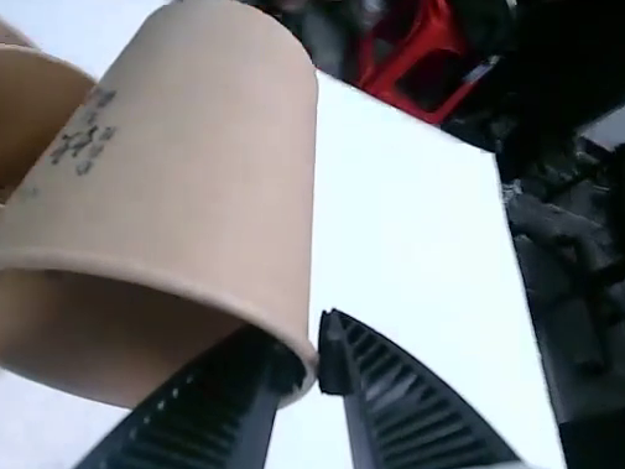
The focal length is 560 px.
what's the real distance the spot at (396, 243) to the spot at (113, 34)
Approximately 28.2 centimetres.
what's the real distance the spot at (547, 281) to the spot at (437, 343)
Approximately 147.4 centimetres.
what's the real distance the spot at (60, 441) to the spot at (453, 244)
Approximately 35.4 centimetres.
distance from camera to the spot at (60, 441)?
Approximately 30.5 centimetres.
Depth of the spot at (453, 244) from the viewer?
Approximately 51.7 centimetres.
